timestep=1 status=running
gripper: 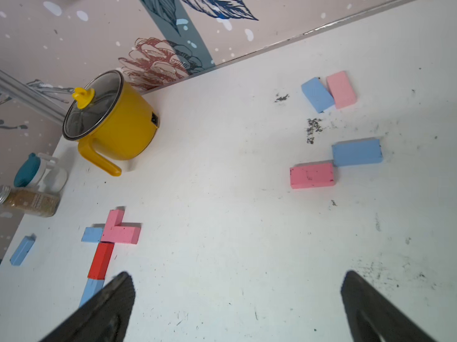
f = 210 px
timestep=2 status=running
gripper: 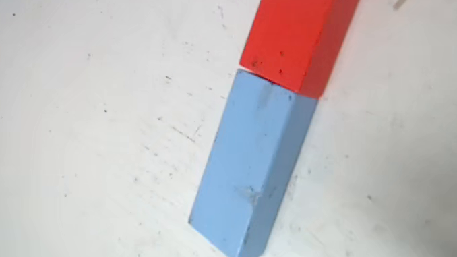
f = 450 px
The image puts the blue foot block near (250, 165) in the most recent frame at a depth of 16 cm.
